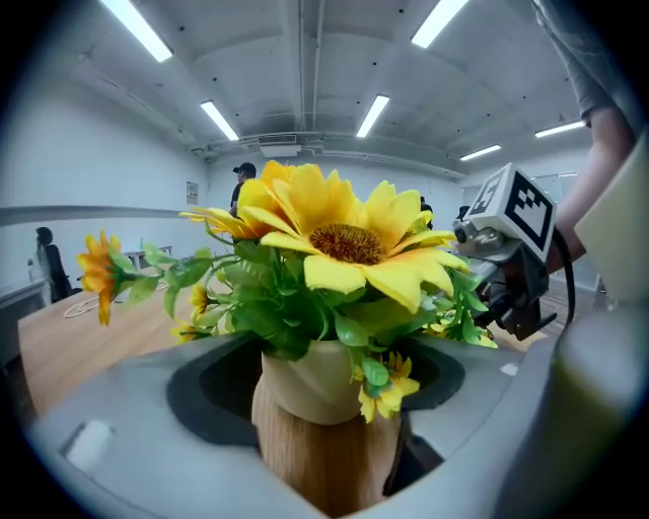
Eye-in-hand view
Input: How far does the spot at pixel (264, 153) lie from the point of view of this shot? Roughly is fine. Say it as you would aloud.
Output: Three hundred forty centimetres.
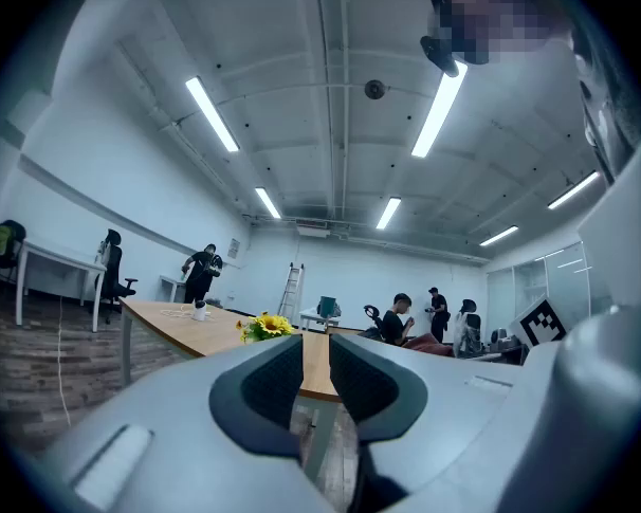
Input: How far does the spot at pixel (407, 284) lie from the point of view of this shot? Roughly is fine. Say it as you would aloud.
Output: Four hundred forty-nine centimetres.
